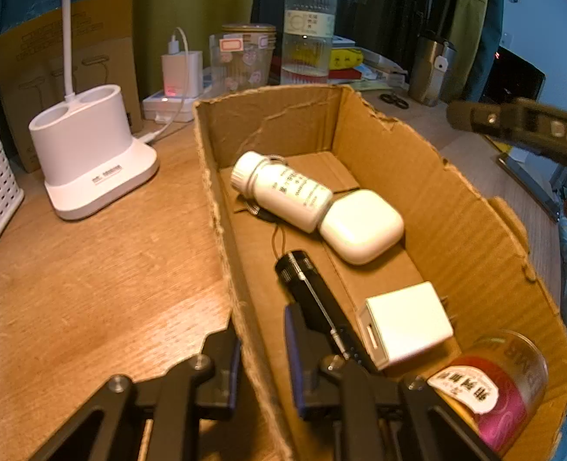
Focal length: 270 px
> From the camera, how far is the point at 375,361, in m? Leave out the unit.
0.112
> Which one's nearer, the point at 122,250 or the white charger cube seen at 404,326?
white charger cube seen at 404,326
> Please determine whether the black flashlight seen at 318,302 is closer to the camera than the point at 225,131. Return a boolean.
True
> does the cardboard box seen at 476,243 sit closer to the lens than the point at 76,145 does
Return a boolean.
True
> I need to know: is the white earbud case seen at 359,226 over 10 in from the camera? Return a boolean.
False
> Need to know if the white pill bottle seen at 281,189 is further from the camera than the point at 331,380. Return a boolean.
True
